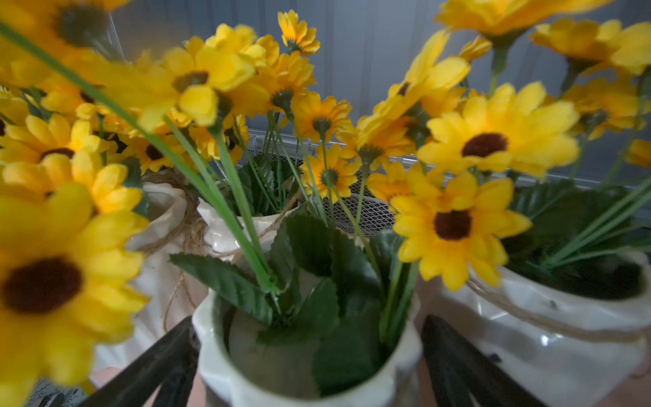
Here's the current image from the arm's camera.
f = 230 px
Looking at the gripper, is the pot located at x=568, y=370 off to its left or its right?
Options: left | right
right
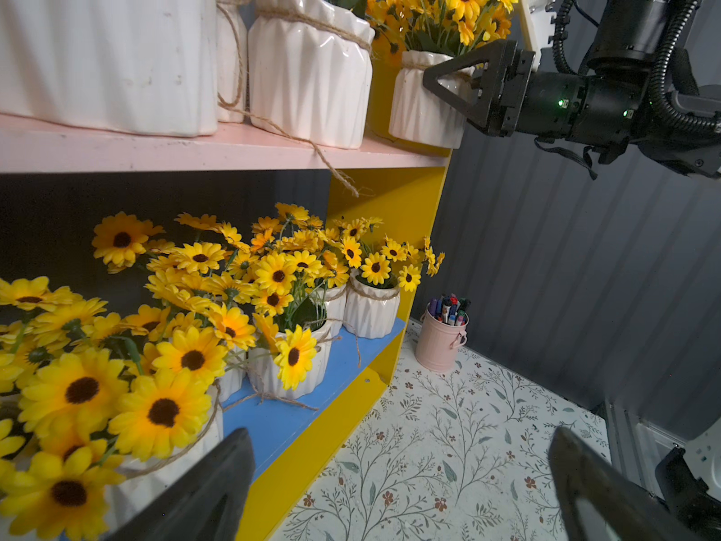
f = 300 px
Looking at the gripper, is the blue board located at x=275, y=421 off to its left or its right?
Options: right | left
left
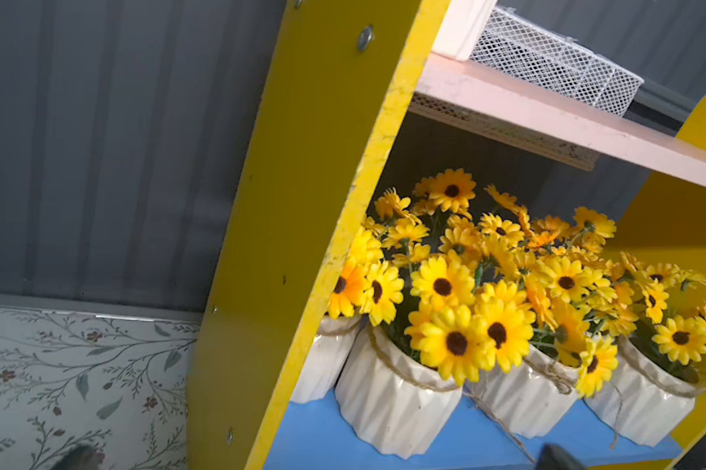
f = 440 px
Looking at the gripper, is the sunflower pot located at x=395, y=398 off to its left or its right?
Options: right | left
right
